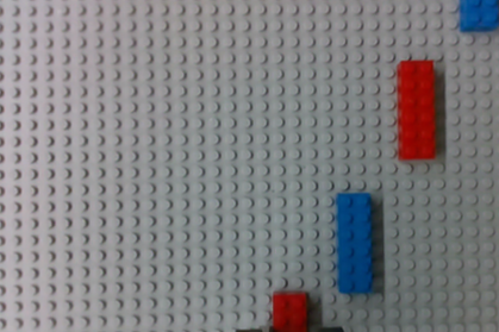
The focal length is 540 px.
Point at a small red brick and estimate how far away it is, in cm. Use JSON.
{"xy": [288, 317], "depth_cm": 25.4}
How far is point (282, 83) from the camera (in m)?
0.265
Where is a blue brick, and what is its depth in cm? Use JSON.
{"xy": [356, 242], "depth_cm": 25.5}
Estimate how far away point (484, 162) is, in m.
0.267
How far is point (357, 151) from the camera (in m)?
0.264
